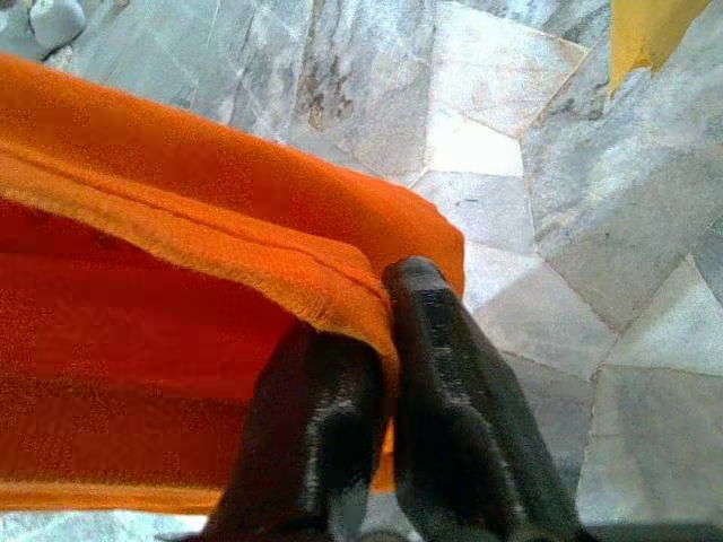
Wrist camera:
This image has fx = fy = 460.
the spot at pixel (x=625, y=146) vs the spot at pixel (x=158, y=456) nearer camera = The spot at pixel (x=158, y=456).
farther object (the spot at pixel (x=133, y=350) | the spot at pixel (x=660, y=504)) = The spot at pixel (x=660, y=504).
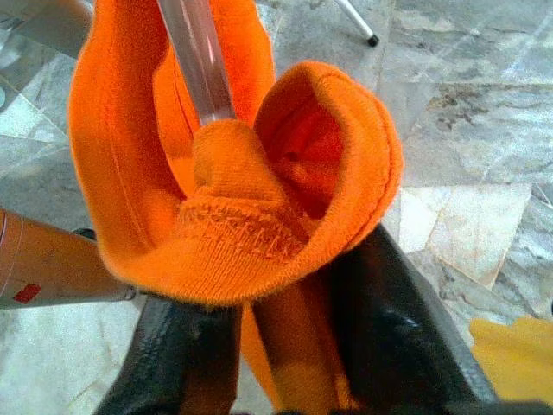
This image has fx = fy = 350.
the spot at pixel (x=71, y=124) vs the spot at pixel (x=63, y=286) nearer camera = The spot at pixel (x=71, y=124).
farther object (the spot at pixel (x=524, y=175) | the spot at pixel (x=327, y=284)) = The spot at pixel (x=524, y=175).
